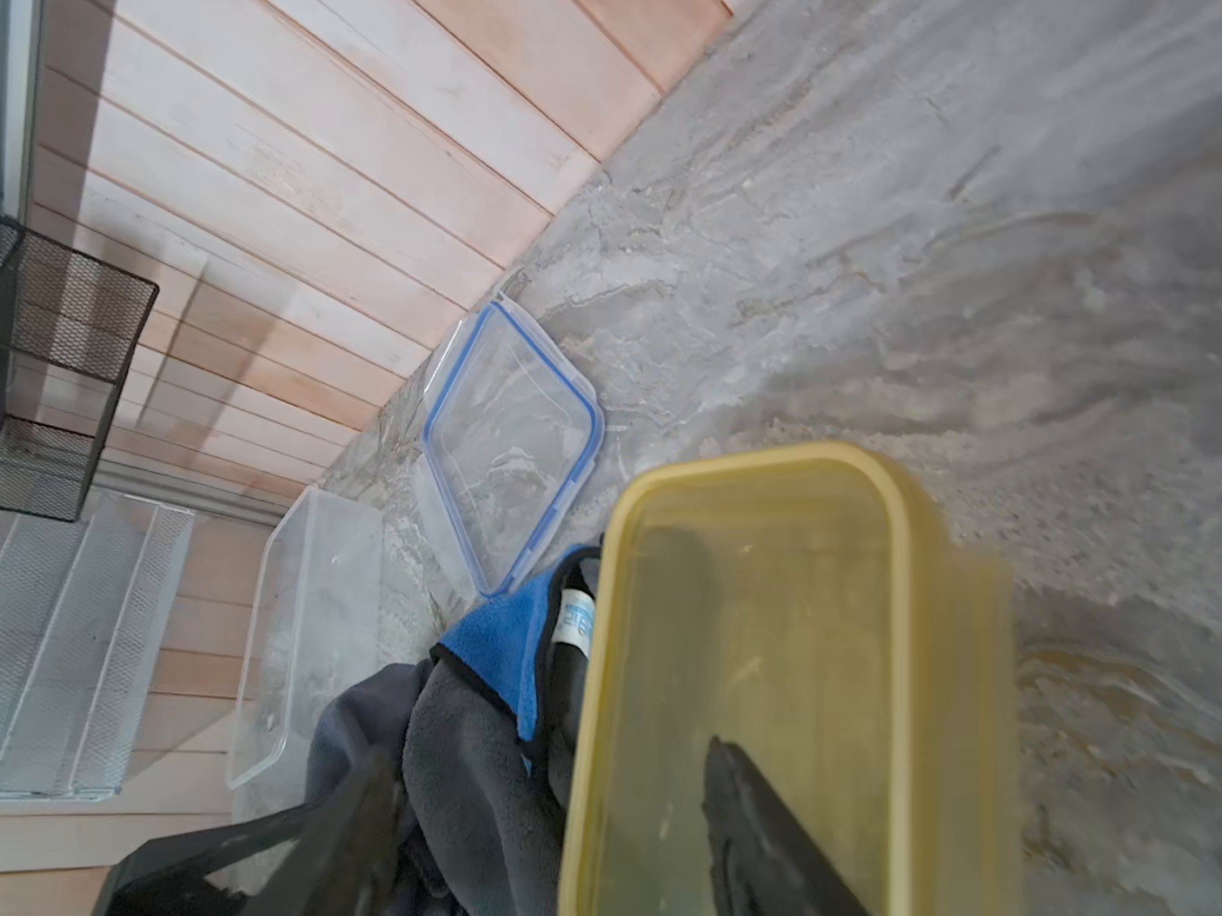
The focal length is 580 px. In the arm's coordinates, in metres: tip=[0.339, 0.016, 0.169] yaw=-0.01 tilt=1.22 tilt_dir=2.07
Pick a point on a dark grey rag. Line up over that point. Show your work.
Dark grey rag: pixel (494, 821)
Where the gripper would land: (988, 788)
Offset right in the picture: about -0.226 m
Offset up in the picture: about -0.016 m
Picture right, in the arm's axes = (cos(yaw), sin(yaw)) = (cos(-0.01), sin(-0.01)) = (1.000, -0.010)
Picture up, in the arm's axes = (-sin(yaw), cos(yaw)) = (0.010, 1.000)
Move = offset right * picture right + offset up * picture up = -0.226 * (1.000, -0.010) + (-0.016) * (0.010, 1.000) = (-0.226, -0.014) m
Target = tip + move = (0.339, 0.016) + (-0.226, -0.014) = (0.113, 0.002) m
Distance to move = sqrt((-0.226)^2 + (-0.014)^2) = 0.226 m
Lined up before the move (within 0.02 m)? 0.226 >= 0.02, so no
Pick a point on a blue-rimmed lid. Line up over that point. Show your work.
Blue-rimmed lid: pixel (511, 434)
Where the gripper would land: (988, 788)
Offset right in the picture: about -0.267 m
Offset up in the picture: about 0.233 m
Picture right, in the arm's axes = (cos(yaw), sin(yaw)) = (cos(-0.01), sin(-0.01)) = (1.000, -0.010)
Picture up, in the arm's axes = (-sin(yaw), cos(yaw)) = (0.010, 1.000)
Move = offset right * picture right + offset up * picture up = -0.267 * (1.000, -0.010) + 0.233 * (0.010, 1.000) = (-0.265, 0.236) m
Target = tip + move = (0.339, 0.016) + (-0.265, 0.236) = (0.074, 0.252) m
Distance to move = sqrt((-0.265)^2 + 0.236^2) = 0.355 m
Lined up before the move (within 0.02 m)? 0.355 >= 0.02, so no
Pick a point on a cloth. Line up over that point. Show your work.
Cloth: pixel (366, 717)
Where the gripper would land: (988, 788)
Offset right in the picture: about -0.328 m
Offset up in the picture: about 0.036 m
Picture right, in the arm's axes = (cos(yaw), sin(yaw)) = (cos(-0.01), sin(-0.01)) = (1.000, -0.010)
Picture up, in the arm's axes = (-sin(yaw), cos(yaw)) = (0.010, 1.000)
Move = offset right * picture right + offset up * picture up = -0.328 * (1.000, -0.010) + 0.036 * (0.010, 1.000) = (-0.328, 0.039) m
Target = tip + move = (0.339, 0.016) + (-0.328, 0.039) = (0.011, 0.055) m
Distance to move = sqrt((-0.328)^2 + 0.039^2) = 0.330 m
Lined up before the move (within 0.02 m)? 0.330 >= 0.02, so no
